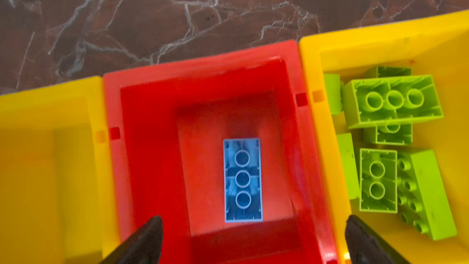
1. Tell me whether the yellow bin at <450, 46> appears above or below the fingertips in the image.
Above
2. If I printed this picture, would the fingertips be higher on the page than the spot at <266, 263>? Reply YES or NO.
YES
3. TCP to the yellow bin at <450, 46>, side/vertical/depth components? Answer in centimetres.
Right 14.0 centimetres; up 6.9 centimetres; forward 7.9 centimetres
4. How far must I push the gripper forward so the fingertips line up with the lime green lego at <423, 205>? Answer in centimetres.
About 4.4 centimetres
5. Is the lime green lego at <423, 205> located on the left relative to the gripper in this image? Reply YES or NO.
NO
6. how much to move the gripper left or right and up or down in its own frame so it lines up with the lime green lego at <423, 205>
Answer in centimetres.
Right 13.6 centimetres; down 3.9 centimetres
